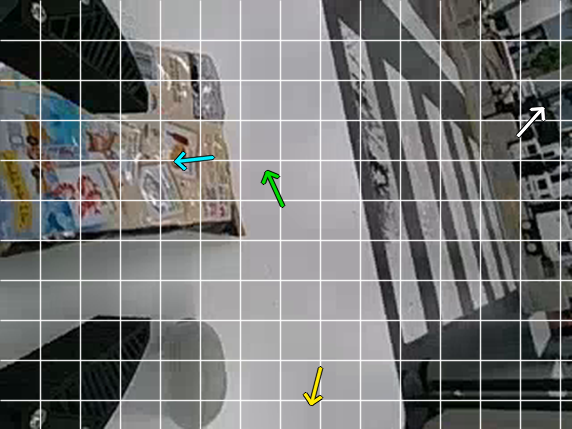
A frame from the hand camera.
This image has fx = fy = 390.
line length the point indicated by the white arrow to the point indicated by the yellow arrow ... 385.9 inches
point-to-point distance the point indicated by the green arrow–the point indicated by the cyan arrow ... 6.4 inches
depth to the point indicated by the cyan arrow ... 11.7 inches
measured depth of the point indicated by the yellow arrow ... 15.9 inches
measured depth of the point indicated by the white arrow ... 321.0 inches
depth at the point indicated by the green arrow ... 17.6 inches
